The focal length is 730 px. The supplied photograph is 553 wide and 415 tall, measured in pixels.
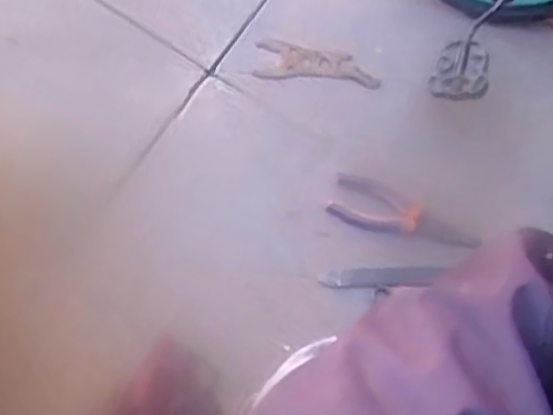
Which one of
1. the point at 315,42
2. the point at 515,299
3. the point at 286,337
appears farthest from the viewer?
the point at 315,42

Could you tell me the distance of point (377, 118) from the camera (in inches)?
34.08

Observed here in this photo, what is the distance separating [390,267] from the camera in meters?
0.83

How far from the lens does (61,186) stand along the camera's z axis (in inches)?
33.62

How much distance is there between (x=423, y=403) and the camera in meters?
0.26

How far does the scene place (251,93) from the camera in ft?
2.95

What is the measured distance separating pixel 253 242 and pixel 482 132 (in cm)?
28.0

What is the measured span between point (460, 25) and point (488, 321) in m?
0.66

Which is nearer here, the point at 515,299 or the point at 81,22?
the point at 515,299

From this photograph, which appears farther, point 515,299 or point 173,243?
point 173,243

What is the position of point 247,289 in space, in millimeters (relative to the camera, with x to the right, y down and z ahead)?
(-33, 93, 832)

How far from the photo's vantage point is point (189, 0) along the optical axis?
2.990 ft

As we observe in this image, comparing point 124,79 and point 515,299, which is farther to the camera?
point 124,79

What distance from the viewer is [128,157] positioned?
34.16 inches

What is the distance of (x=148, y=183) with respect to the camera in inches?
33.81

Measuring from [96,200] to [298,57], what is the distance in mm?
300

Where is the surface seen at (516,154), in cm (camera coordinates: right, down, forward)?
(27.0, -5.9, 83.6)

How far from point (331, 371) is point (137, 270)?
58.0cm

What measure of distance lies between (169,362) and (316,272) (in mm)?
194

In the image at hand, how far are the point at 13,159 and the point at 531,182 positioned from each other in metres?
0.60

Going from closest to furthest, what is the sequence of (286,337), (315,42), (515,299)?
1. (515,299)
2. (286,337)
3. (315,42)

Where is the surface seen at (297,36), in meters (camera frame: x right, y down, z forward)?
(0.025, -0.209, 0.910)

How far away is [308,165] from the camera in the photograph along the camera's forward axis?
860 millimetres
